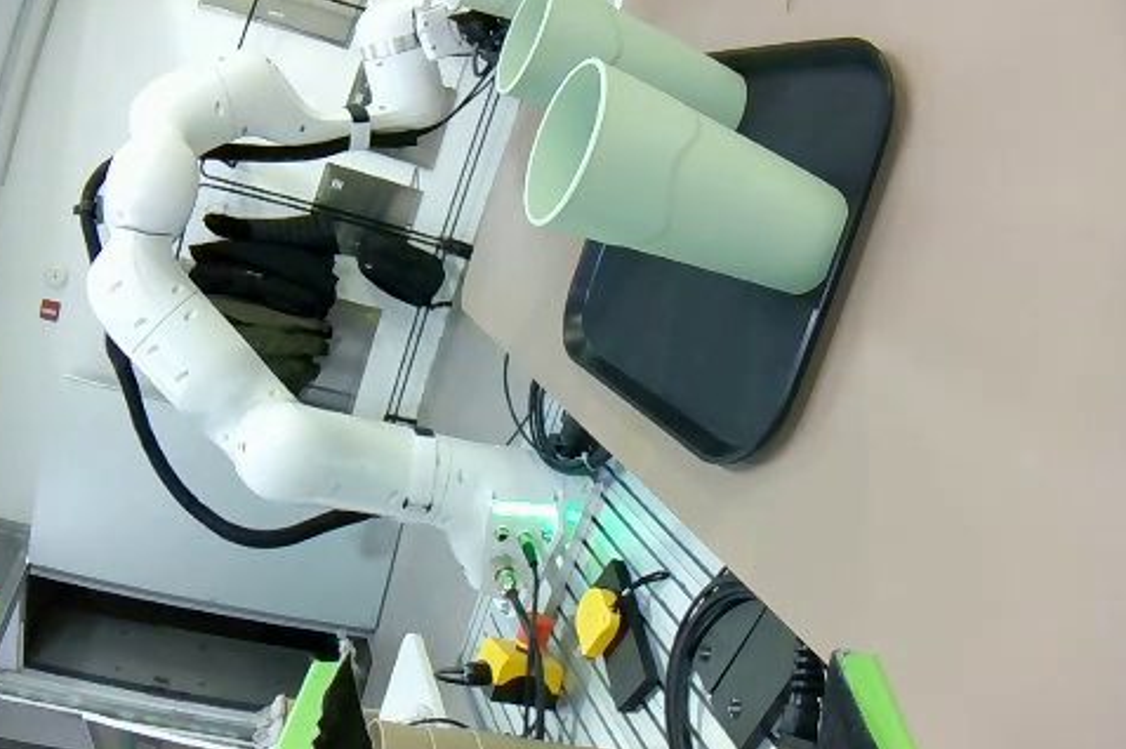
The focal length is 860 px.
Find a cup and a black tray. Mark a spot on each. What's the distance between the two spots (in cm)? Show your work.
Cup: at (639, 170), depth ≈ 37.5 cm
Black tray: at (705, 352), depth ≈ 54.7 cm
Offset across the image ≈ 8.6 cm
Depth offset = 54.7 - 37.5 = 17.2 cm
Distance = √(offset across the image² + depth offset²) = √(8.6² + 17.2²) = 19.2 cm
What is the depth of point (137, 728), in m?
3.34
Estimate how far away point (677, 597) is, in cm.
77.7
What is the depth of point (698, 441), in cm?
51.5
